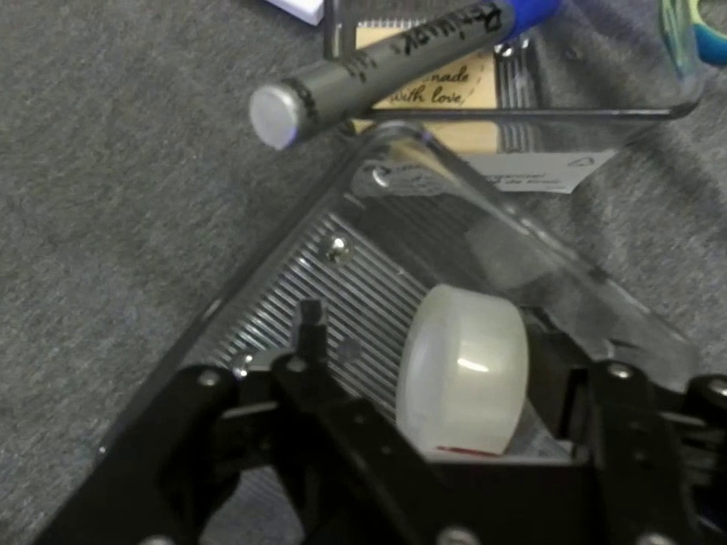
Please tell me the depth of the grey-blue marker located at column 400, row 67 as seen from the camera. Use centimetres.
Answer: 16.0 cm
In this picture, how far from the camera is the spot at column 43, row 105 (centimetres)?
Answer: 22.2 cm
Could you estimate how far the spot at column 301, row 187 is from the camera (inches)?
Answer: 8.6 in
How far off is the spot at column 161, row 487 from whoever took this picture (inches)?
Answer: 3.3 in
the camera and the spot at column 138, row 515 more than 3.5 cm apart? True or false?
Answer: true
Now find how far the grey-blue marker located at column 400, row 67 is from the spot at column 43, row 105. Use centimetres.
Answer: 15.6 cm
